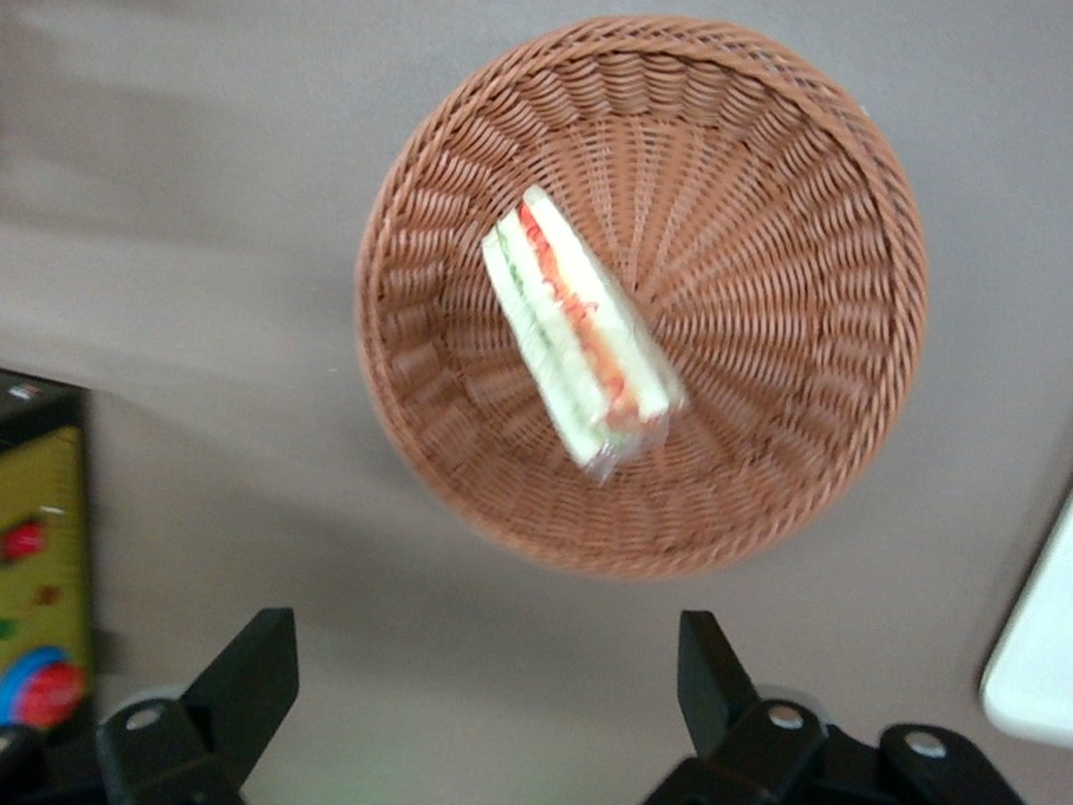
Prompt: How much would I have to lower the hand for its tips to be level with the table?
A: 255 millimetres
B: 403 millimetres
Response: A

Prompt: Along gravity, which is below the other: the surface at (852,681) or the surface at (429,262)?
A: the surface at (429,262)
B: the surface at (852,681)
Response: B

